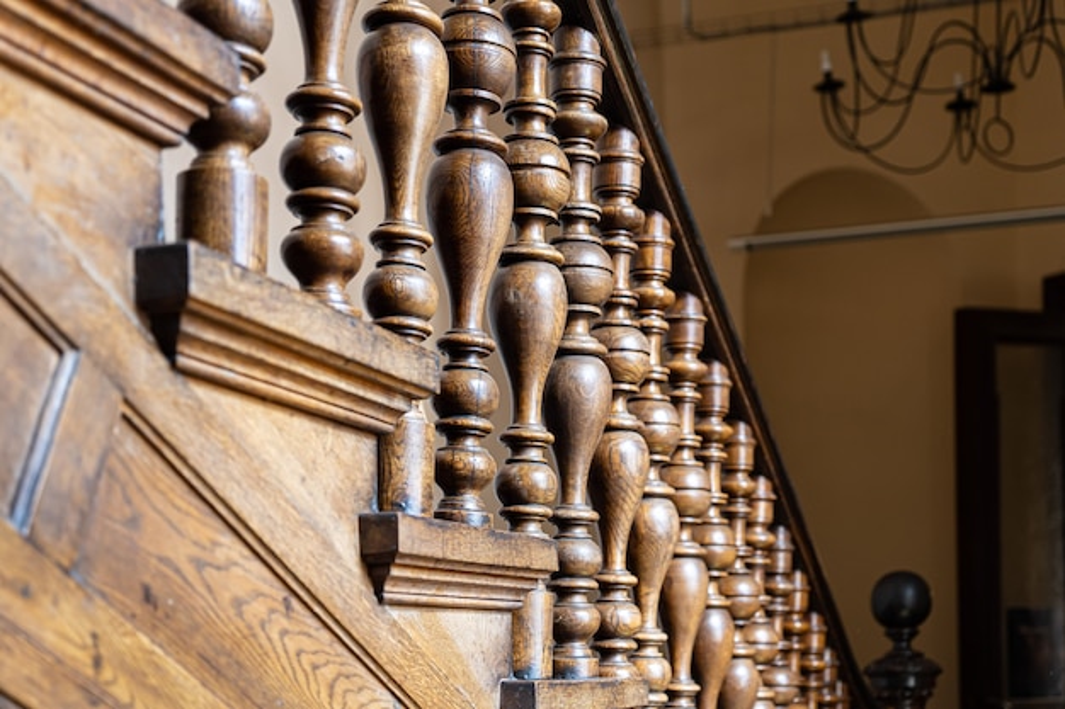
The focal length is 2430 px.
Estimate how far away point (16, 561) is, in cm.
186.2
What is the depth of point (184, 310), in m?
2.010
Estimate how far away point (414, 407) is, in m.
2.350
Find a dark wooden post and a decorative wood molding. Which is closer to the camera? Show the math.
Dark wooden post: pixel (575, 357), depth ≈ 278.7 cm
Decorative wood molding: pixel (276, 339), depth ≈ 211.3 cm
Compare the depths: 211.3 < 278.7
Closer: decorative wood molding
